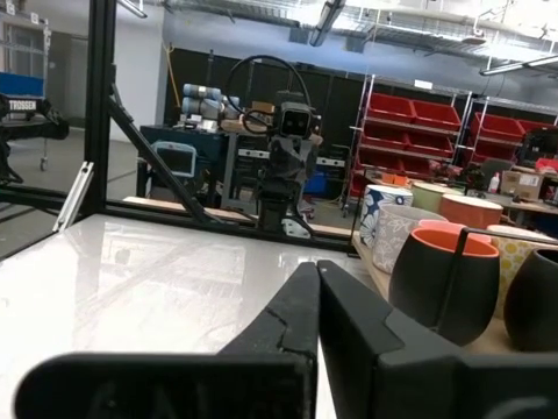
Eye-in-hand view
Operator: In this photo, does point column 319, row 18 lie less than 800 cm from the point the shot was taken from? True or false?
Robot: true
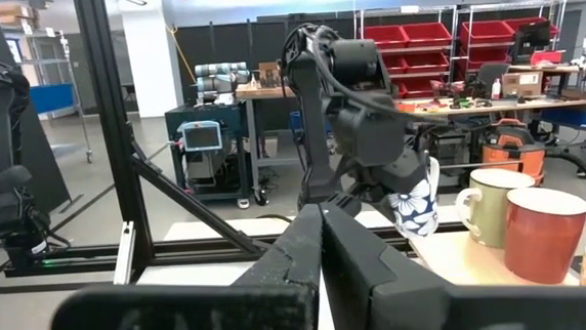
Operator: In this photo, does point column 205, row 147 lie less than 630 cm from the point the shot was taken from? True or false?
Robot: true
